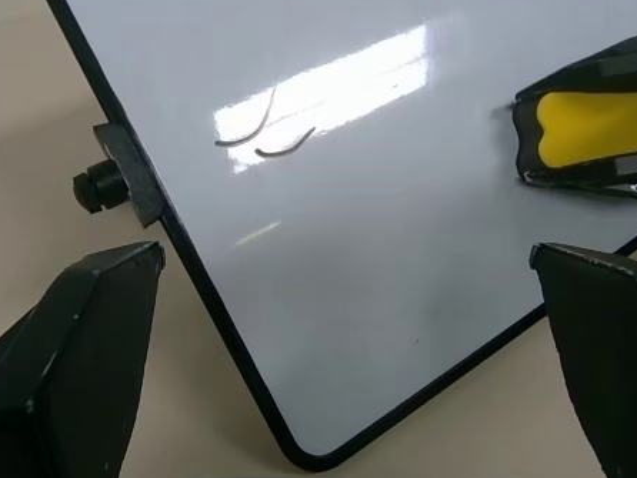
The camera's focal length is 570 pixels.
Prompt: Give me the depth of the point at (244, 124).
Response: 0.156 metres

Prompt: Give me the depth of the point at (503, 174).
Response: 0.193 metres

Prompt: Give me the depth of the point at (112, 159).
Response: 0.139 metres

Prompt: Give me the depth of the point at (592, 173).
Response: 0.191 metres

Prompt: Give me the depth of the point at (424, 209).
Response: 0.178 metres

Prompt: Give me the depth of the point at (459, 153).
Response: 0.186 metres

